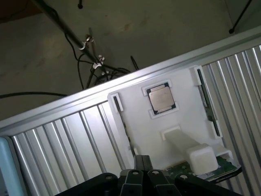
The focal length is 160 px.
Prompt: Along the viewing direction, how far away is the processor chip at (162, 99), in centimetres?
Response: 30.7 centimetres

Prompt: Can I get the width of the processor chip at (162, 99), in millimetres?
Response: 44 millimetres

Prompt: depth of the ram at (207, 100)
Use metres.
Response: 0.305 metres

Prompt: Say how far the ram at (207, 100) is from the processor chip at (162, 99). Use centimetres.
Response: 8.6 centimetres

